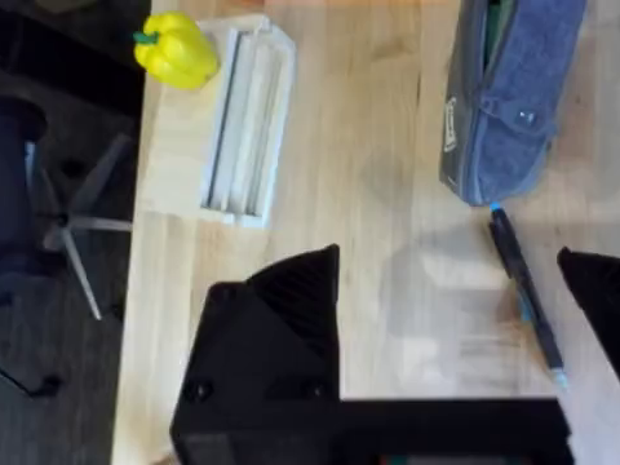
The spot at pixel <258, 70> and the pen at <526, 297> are 31.0 centimeters apart.
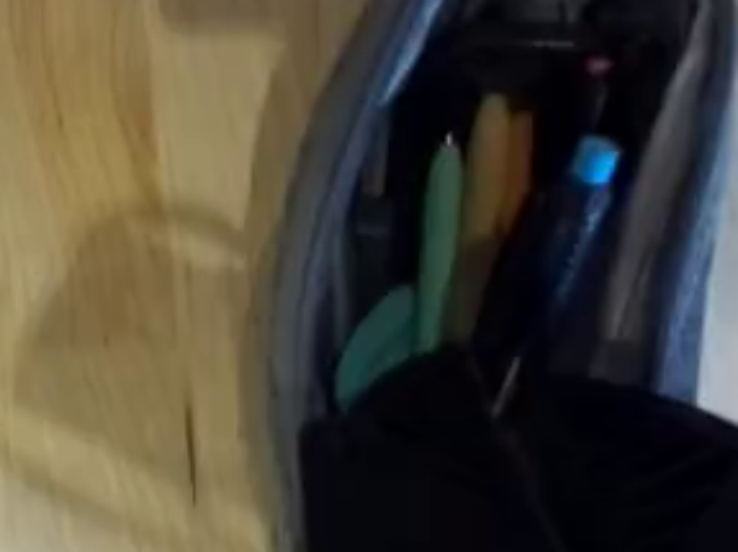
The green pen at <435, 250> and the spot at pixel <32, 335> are 12.1 centimeters apart.
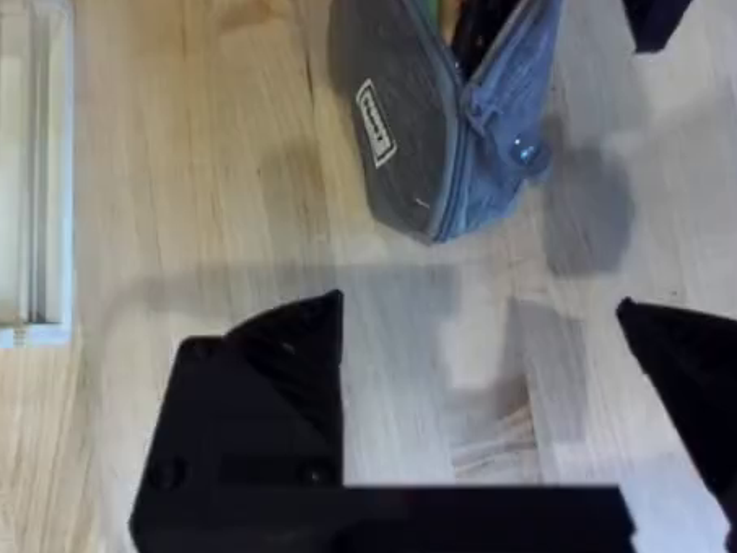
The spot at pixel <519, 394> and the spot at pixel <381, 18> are 19.9 centimeters apart.
